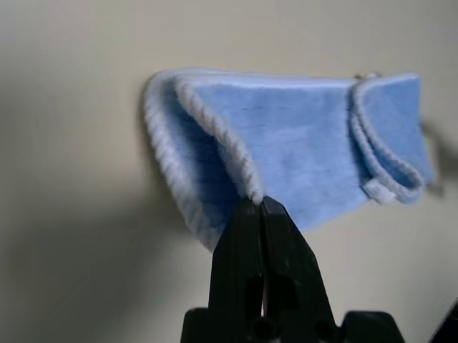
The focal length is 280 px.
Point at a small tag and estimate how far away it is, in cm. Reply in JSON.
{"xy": [374, 189], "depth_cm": 23.2}
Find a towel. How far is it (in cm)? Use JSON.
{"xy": [323, 146], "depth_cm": 19.5}
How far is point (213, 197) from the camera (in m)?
0.137
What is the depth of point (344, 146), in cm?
23.3
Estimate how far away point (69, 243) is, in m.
0.135
